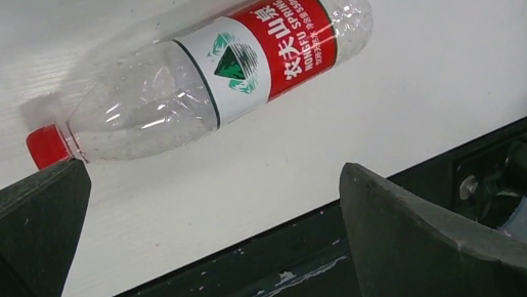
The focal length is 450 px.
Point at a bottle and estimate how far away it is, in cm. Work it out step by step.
Position in the image: (200, 78)
Opposite edges: (180, 37), (223, 124)
Apparent size = √((223 - 180)² + (124 - 37)²) = 97 px
Actual size ≈ 5.7 cm
Distance from the camera = focal length · actual size / apparent size = 450 · 5.7 / 97 = 26.4 cm
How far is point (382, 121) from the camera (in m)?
0.41
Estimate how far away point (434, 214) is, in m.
0.10
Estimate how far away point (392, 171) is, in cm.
44.2
